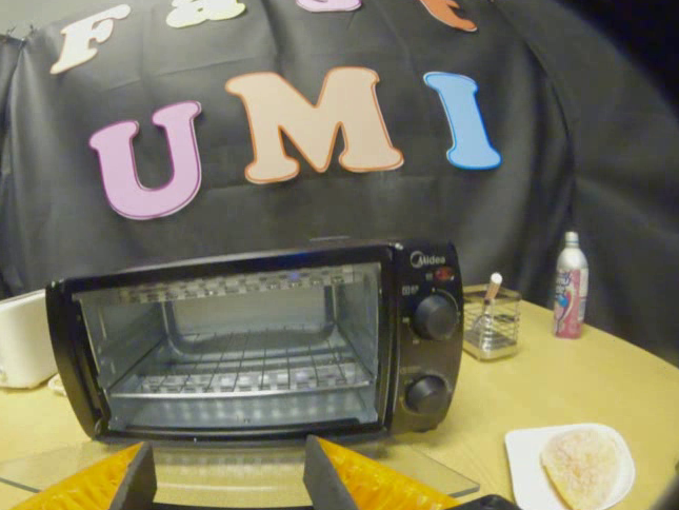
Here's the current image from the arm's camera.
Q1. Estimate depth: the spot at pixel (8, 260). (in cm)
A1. Approximately 62.2 centimetres.

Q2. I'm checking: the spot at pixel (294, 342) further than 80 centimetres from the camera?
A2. nope

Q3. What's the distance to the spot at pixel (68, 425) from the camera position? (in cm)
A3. I'd estimate 25.6 centimetres.

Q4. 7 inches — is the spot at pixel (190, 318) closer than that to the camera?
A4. nope

